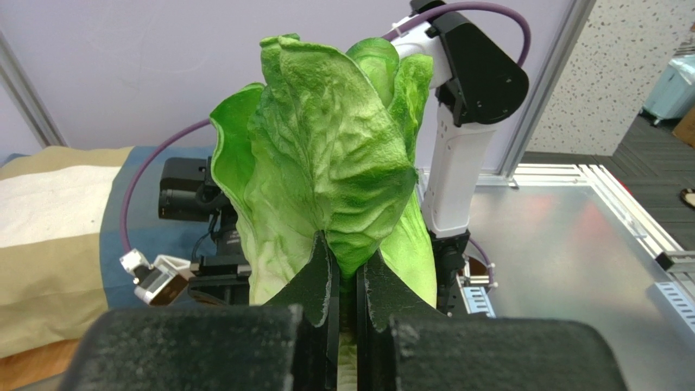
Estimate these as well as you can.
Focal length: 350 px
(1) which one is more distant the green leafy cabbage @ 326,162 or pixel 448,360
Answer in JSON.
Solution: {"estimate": "green leafy cabbage @ 326,162"}
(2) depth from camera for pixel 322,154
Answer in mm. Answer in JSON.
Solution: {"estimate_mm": 101}
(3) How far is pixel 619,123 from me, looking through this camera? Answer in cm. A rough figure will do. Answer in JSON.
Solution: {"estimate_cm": 234}
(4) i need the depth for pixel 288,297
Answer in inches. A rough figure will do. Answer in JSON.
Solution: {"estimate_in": 3}
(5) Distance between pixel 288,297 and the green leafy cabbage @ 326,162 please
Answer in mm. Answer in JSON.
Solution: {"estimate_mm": 38}
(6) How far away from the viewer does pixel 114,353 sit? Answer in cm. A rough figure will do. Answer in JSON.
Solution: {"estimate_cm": 3}
